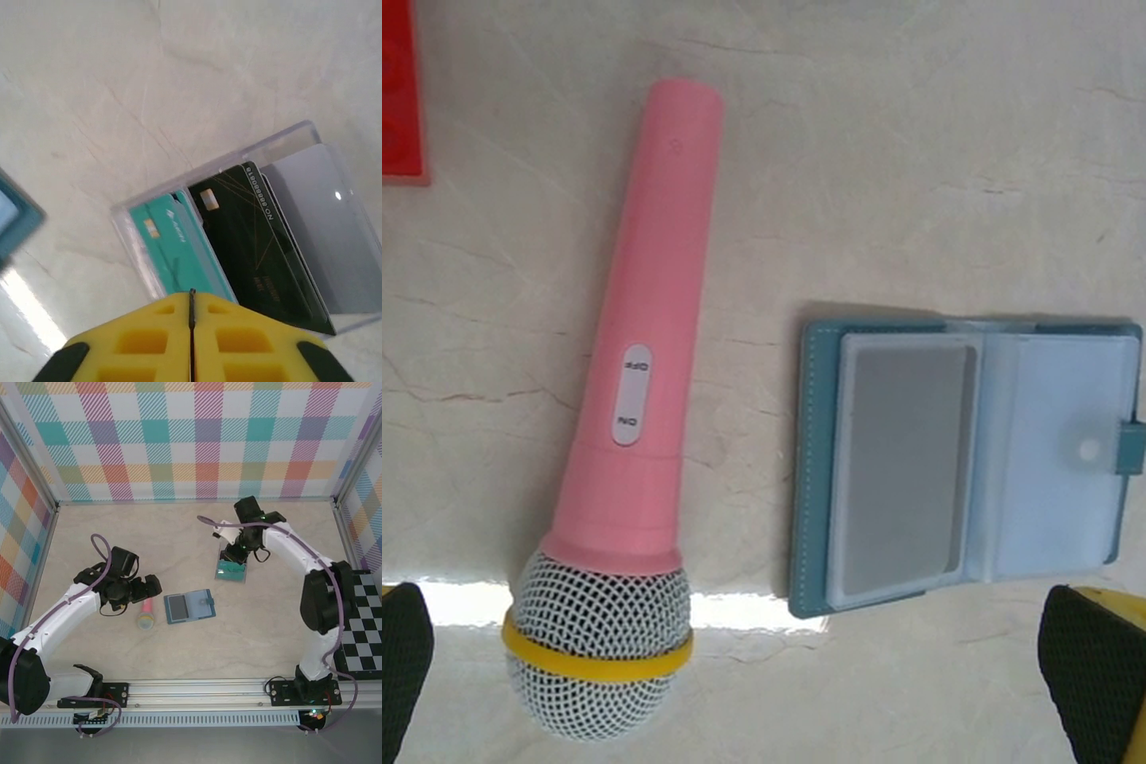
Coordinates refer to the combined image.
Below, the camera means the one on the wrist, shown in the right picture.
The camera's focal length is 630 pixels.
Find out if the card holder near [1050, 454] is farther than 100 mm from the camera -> Yes.
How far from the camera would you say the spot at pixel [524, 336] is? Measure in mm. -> The spot at pixel [524, 336] sits about 177 mm away.
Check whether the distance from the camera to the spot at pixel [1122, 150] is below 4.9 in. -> No.
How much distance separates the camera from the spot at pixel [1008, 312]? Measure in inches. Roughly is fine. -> Depth: 10 in.
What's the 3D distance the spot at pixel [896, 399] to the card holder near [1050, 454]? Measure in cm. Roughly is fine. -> Approximately 7 cm.
